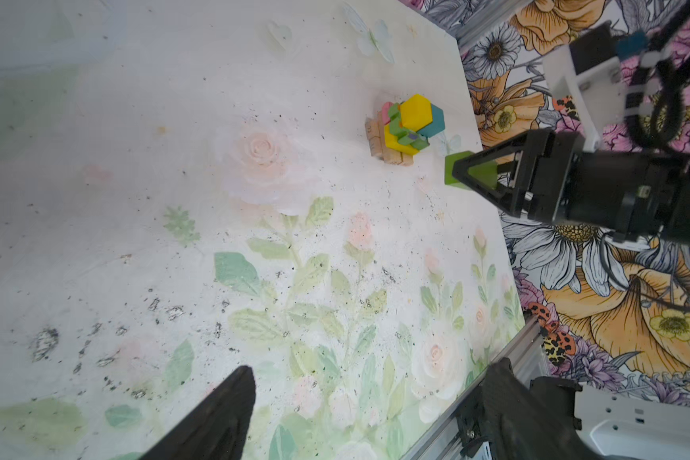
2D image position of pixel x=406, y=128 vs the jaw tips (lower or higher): higher
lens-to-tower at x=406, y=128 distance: 14.7 inches
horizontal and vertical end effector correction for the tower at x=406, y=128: right 2.1 inches, then up 1.5 inches
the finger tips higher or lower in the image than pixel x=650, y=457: higher
